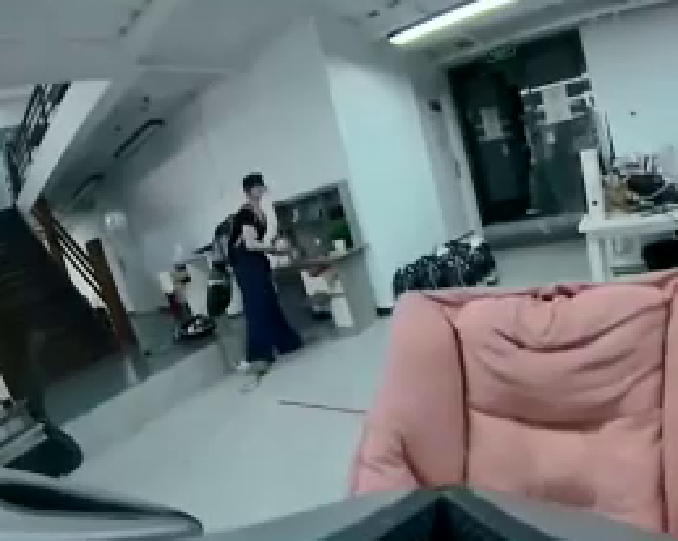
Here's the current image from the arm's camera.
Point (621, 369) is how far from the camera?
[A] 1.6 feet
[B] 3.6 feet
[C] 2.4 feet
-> [A] 1.6 feet
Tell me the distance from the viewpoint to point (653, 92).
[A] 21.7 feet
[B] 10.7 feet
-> [B] 10.7 feet
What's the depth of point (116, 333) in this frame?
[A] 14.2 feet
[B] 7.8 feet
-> [A] 14.2 feet
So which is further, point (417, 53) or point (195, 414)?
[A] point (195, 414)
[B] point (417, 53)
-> [B] point (417, 53)
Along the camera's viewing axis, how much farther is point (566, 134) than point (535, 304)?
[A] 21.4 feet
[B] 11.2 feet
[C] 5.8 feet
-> [B] 11.2 feet
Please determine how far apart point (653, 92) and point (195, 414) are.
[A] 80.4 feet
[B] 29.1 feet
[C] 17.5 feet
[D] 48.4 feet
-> [C] 17.5 feet
